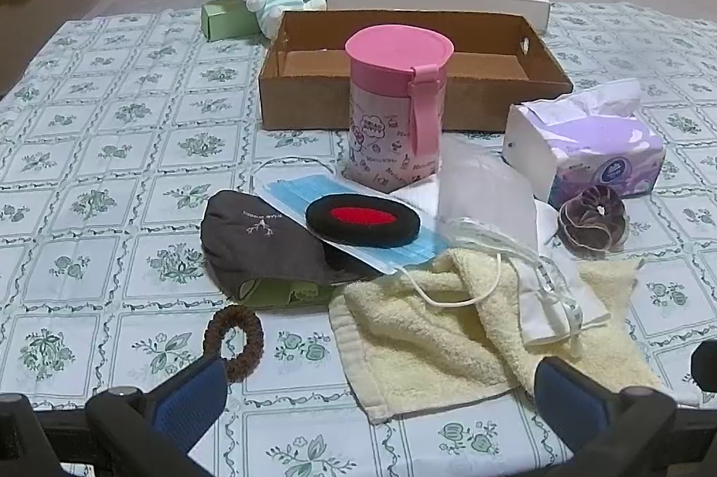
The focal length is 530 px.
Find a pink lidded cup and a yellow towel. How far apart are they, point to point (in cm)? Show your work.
Pink lidded cup: at (395, 106), depth: about 42.3 cm
Yellow towel: at (451, 331), depth: about 34.5 cm
Difference in the image plane: about 17.4 cm
Depth difference = 42.3 - 34.5 = 7.8 cm
Distance = sqrt(difference in the image plane^2 + depth difference^2) = sqrt(17.4^2 + 7.8^2) = 19.1 cm
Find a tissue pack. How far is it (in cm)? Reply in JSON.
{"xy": [585, 155], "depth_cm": 43.9}
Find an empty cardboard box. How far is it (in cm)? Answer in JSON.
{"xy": [306, 96], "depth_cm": 52.9}
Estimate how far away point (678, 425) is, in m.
0.081
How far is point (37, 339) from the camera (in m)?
0.344
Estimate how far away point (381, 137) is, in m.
0.448
